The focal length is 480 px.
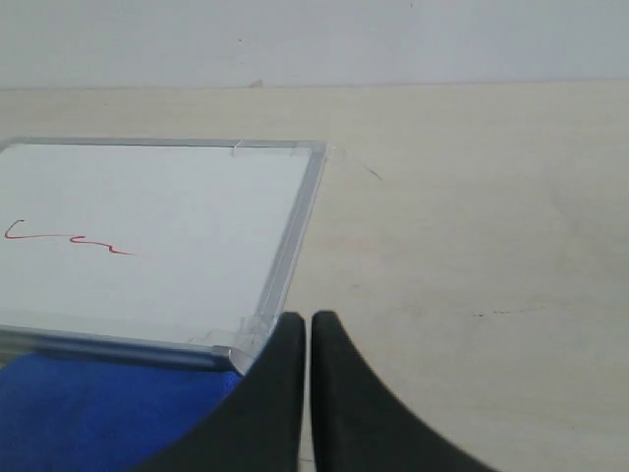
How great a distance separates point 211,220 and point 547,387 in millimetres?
296

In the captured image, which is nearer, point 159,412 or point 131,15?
point 159,412

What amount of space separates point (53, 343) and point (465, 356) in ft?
0.892

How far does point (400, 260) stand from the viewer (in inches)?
15.08

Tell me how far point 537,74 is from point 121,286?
0.553 metres

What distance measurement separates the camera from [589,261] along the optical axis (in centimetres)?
36.5

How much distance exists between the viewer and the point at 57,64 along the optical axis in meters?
0.745

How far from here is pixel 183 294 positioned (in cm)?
37.1

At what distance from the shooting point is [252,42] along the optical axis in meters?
0.669

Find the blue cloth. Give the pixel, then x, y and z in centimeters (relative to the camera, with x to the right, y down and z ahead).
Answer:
(98,412), at (-11.7, 10.8, 26.8)

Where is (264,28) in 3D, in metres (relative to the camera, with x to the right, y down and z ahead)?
(-0.065, -0.253, 0.655)

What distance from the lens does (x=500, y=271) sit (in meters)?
0.364

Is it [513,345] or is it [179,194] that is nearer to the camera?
[513,345]

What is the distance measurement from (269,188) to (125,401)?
253 millimetres

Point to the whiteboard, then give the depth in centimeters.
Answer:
(148, 227), 44.5 centimeters

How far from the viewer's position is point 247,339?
1.081 feet

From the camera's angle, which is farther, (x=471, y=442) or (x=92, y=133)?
(x=92, y=133)

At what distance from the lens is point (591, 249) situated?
0.375 metres

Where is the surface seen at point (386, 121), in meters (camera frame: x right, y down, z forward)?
(0.088, -0.113, 0.579)
